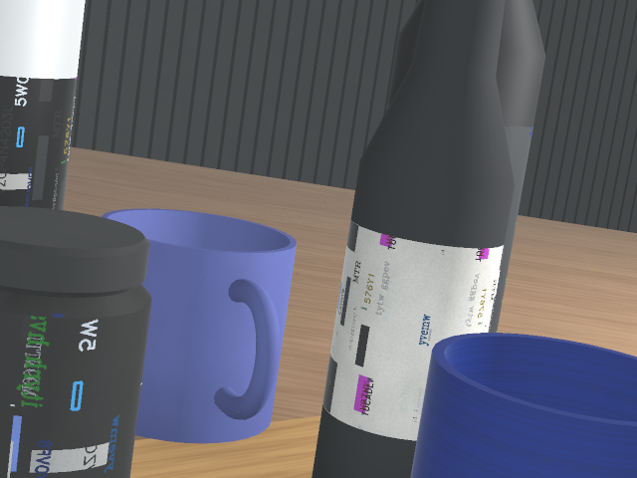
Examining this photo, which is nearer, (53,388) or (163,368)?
(53,388)

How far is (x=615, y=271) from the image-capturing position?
1.11m

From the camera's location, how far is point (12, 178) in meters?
0.42

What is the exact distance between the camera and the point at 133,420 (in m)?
0.39

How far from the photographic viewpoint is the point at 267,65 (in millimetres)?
3275

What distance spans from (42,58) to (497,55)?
0.17m

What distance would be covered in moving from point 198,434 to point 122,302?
0.17 m

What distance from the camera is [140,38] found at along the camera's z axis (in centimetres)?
306.8

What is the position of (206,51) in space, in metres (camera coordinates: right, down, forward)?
(-0.293, -0.490, 3.172)

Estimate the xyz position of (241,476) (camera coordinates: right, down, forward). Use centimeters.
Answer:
(-3.2, 9.8, 50.2)

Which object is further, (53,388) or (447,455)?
(53,388)

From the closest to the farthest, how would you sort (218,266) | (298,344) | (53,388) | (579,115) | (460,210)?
(53,388) < (460,210) < (218,266) < (298,344) < (579,115)

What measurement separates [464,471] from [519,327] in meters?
0.57

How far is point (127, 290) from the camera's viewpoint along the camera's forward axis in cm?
37.6

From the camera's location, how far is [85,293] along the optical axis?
362 mm

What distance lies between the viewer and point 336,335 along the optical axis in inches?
18.53
